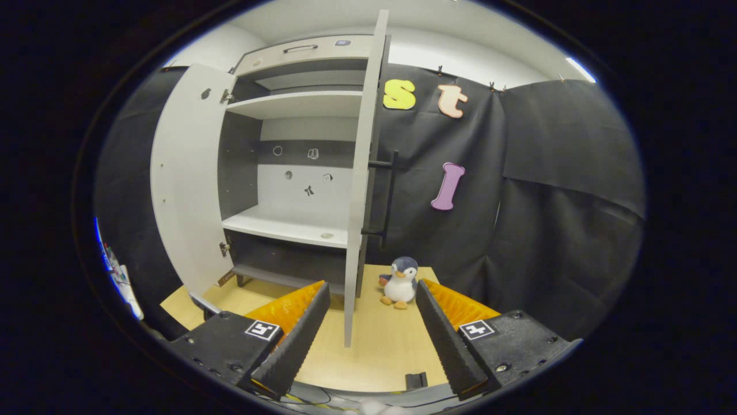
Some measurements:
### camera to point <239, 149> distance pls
507 millimeters

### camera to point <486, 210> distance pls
917 millimeters

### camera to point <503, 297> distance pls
779 millimeters

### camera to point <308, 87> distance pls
553 millimeters

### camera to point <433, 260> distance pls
1058 millimeters

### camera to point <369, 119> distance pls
177 millimeters

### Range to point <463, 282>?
1071 millimeters

